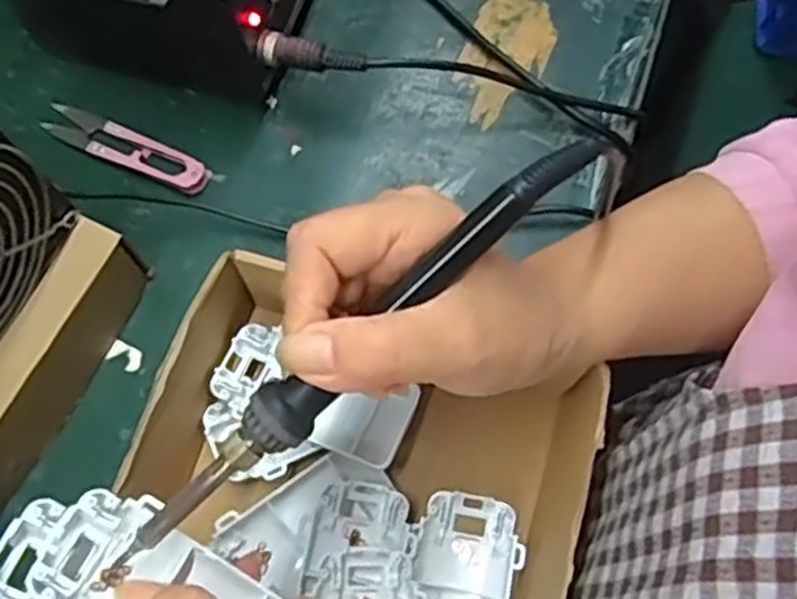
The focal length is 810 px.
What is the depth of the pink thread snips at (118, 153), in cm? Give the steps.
Opposite edges: (50, 106), (213, 174)
Physical size across the line of sight: about 10.0 cm
Size in the image = sqrt((213 - 50)^2 + (174 - 106)^2) = 177 px
Distance from the camera = focal length * physical size / size in the image = 810 * 10.0 / 177 = 45.8 cm
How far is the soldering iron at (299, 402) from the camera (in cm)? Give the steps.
Opposite edges: (121, 567), (565, 145)
Physical size across the line of sight: about 20.5 cm
Size in the image = sqrt((565 - 121)^2 + (567 - 145)^2) = 613 px
Distance from the camera = focal length * physical size / size in the image = 810 * 20.5 / 613 = 27.1 cm
